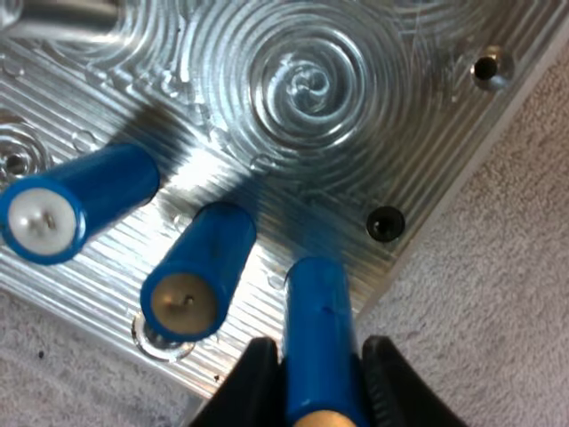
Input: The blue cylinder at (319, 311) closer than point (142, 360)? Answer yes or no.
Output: yes
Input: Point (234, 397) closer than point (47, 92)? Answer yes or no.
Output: yes
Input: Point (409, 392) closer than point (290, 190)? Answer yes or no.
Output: yes
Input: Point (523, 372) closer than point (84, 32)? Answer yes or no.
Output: no
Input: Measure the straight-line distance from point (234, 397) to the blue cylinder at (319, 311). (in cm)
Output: 4.3 centimetres
